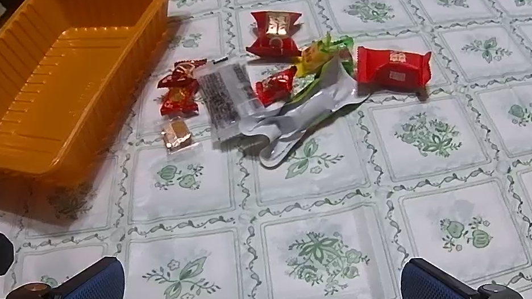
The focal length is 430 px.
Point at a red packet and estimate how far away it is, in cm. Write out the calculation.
Location: (398, 70)
Edges: (392, 88), (395, 50)
Size in the image = sqrt((395 - 392)^2 + (88 - 50)^2) = 38 px
Physical size ≈ 3.2 cm
Distance from the camera = focal length * physical size / size in the image = 430 * 3.2 / 38 = 36.2 cm
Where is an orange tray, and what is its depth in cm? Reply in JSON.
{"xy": [41, 101], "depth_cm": 42.1}
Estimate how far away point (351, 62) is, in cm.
37.3
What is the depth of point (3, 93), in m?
0.418
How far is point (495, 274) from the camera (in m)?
0.249
